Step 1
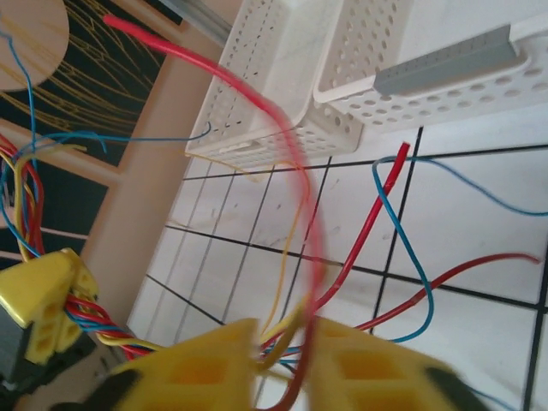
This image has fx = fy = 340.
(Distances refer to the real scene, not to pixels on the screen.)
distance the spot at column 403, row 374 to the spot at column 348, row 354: 0.5 inches
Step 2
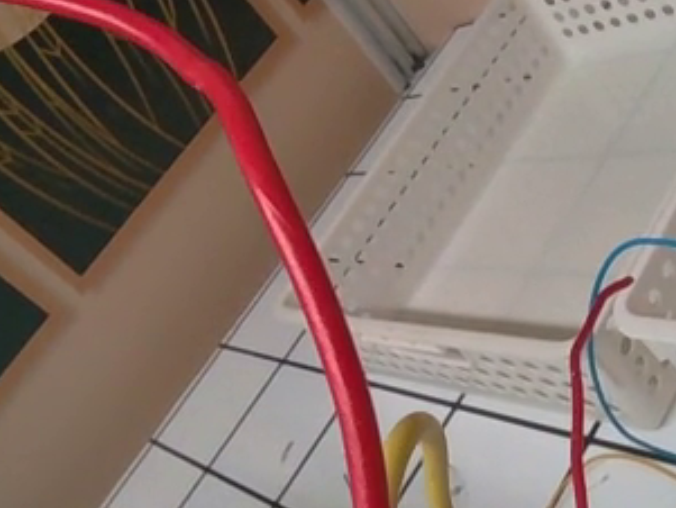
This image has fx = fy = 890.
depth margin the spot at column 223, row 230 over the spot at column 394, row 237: 9.4 inches
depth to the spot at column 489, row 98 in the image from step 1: 8.8 inches
